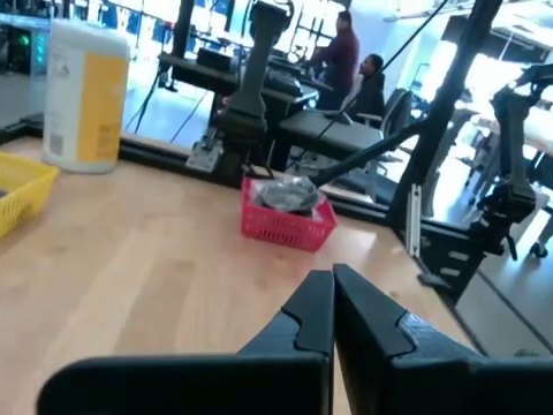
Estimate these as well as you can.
the point at (x=17, y=98) observed depth: 3268 mm
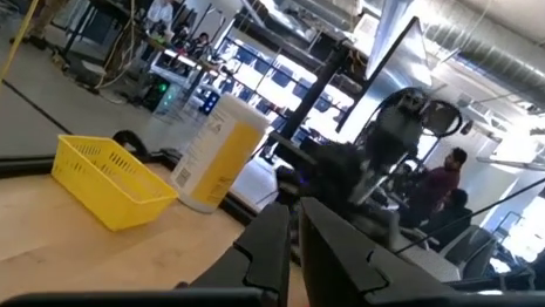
the point at (x=498, y=166) observed depth: 4240 mm
